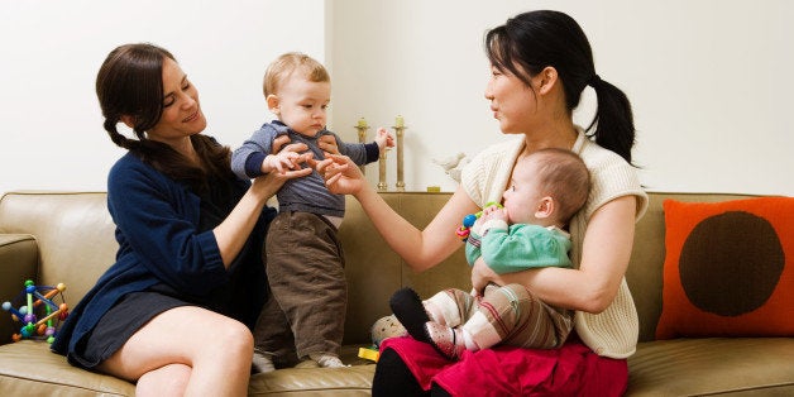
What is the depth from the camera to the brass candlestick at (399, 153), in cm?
304.1
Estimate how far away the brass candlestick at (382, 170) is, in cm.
300.0
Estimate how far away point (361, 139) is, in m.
3.041
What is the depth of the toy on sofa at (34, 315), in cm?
219.1
